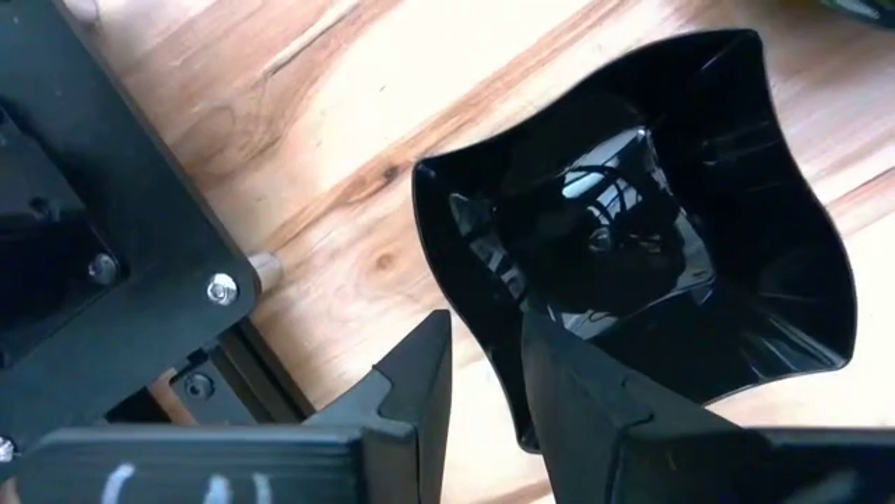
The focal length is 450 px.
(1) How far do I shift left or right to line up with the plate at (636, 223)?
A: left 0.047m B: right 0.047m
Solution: B
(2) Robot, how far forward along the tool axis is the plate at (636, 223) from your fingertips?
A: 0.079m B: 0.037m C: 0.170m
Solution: B
